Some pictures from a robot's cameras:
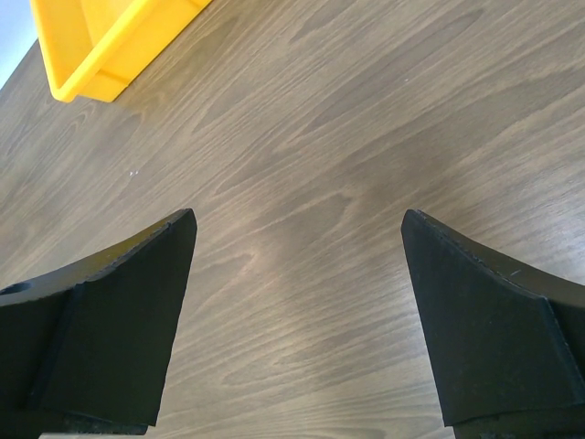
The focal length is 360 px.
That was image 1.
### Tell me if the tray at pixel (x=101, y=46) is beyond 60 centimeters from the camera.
Nope

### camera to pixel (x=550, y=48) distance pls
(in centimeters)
Approx. 23.8 centimeters

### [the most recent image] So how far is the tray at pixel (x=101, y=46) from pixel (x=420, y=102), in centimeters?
Approx. 30.4 centimeters

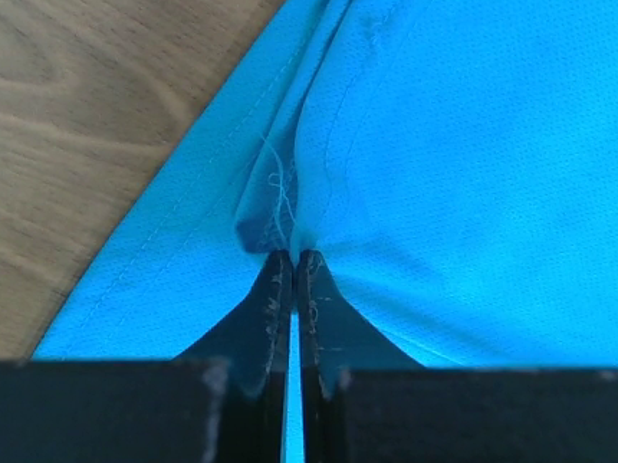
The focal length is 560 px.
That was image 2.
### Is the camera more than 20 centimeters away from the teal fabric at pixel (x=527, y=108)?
Nope

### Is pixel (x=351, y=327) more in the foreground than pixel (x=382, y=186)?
Yep

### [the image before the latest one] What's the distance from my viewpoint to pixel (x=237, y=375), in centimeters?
Approx. 33.8 centimeters

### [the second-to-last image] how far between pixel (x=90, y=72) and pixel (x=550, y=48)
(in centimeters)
Approx. 39.6 centimeters

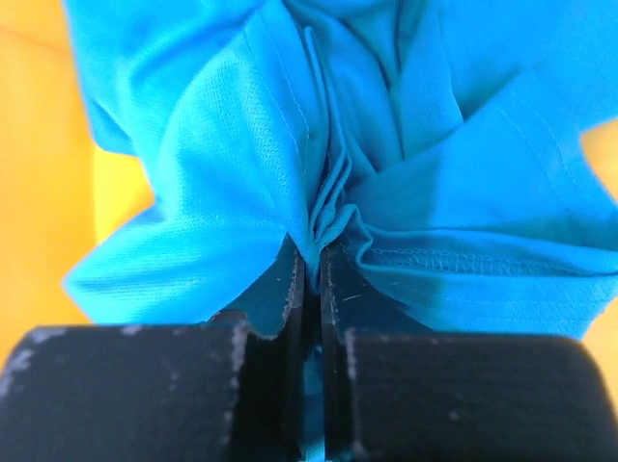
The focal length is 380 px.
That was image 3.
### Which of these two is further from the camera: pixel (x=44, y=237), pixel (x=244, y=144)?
Pixel (x=44, y=237)

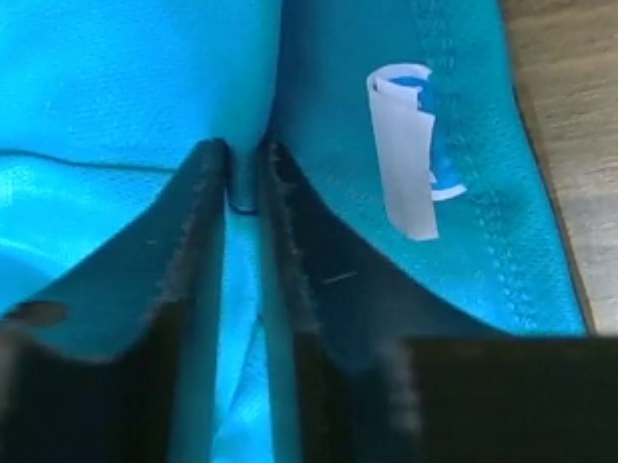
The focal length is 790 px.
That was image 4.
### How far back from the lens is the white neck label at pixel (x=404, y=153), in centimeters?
Approx. 16.0 centimeters

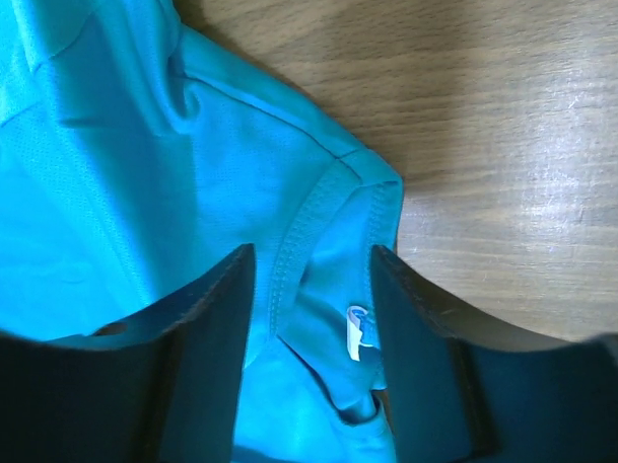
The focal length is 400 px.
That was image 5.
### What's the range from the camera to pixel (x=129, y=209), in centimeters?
Approx. 16.5 centimeters

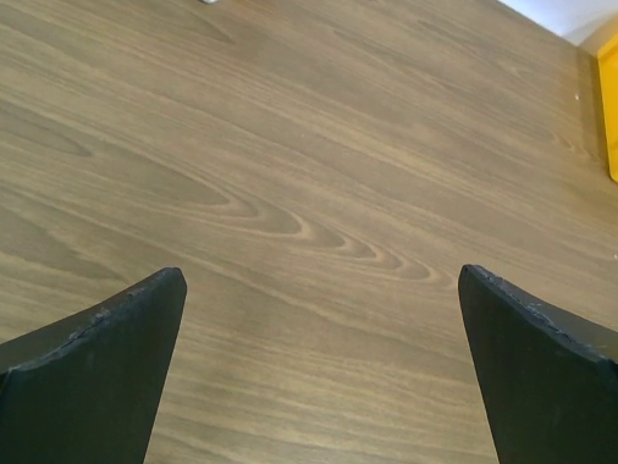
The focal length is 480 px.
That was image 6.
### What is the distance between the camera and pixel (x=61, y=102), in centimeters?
Approx. 32.2 centimeters

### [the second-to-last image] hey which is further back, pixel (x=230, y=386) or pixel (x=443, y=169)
Pixel (x=443, y=169)

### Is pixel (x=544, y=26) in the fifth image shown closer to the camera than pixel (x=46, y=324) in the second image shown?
Yep

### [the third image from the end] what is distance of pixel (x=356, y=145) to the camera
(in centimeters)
Approx. 16.4 centimeters

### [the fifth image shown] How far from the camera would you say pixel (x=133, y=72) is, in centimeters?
Approx. 15.3 centimeters

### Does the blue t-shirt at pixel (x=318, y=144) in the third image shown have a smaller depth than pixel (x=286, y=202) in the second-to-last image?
Yep

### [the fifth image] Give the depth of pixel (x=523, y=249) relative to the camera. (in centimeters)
Approx. 16.1 centimeters

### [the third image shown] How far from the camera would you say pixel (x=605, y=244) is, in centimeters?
Approx. 14.6 centimeters

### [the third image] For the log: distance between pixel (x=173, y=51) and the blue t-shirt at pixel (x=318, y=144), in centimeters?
Approx. 7.5 centimeters

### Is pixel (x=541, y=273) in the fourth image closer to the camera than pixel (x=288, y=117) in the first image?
Yep

